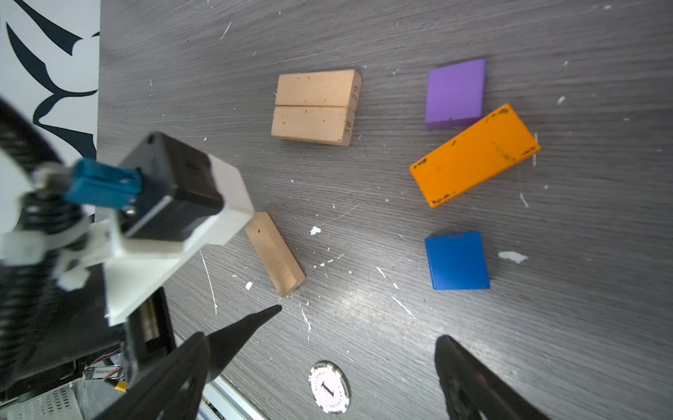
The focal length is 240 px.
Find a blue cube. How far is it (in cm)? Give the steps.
Location: (456, 260)
Opposite edges: (453, 234), (460, 289)
Span in pixels = √((460 - 453)² + (289 - 234)²) = 55 px
True span ≈ 3.1 cm
Depth = focal length · true span / span in pixels = 240 · 3.1 / 55 = 13.5 cm
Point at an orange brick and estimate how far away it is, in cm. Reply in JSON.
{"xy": [475, 154], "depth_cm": 13.3}
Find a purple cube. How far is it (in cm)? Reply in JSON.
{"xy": [455, 93], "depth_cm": 13.7}
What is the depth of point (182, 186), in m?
0.08
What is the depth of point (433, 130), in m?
0.16
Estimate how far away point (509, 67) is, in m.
0.14
